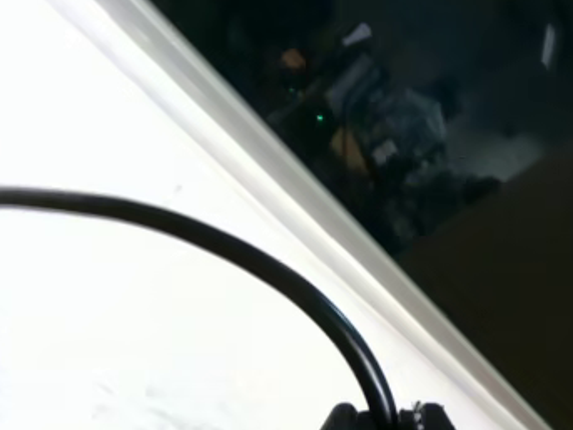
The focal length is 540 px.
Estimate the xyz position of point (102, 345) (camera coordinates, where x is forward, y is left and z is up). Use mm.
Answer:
(448, 139, -102)

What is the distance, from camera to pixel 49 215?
0.382m

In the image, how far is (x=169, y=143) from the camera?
359 millimetres

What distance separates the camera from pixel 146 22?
0.340 metres

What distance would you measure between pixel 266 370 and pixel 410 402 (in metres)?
0.153

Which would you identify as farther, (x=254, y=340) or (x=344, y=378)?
(x=344, y=378)

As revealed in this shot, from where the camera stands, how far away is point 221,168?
0.370m

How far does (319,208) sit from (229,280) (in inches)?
3.39

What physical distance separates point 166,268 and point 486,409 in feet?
1.215

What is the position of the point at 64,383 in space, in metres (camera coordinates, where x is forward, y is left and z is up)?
(0.469, 0.176, -0.137)

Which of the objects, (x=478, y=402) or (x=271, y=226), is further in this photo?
(x=478, y=402)

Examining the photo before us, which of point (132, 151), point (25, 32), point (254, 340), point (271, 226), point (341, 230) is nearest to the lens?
point (25, 32)

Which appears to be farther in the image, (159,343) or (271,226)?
(159,343)

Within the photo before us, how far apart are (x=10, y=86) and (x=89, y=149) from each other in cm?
5.1

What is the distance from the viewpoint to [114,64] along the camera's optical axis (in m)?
0.333

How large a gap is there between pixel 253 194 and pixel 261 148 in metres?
0.032

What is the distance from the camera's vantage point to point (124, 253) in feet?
1.317

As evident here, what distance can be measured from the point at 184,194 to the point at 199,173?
0.74 inches

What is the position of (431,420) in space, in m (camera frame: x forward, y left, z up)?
(0.080, -0.022, -0.032)

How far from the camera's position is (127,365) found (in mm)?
463

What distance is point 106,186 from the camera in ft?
1.221

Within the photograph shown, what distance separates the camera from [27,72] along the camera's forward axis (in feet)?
1.094

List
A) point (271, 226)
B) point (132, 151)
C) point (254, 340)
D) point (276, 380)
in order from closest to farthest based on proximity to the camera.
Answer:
point (132, 151), point (271, 226), point (254, 340), point (276, 380)
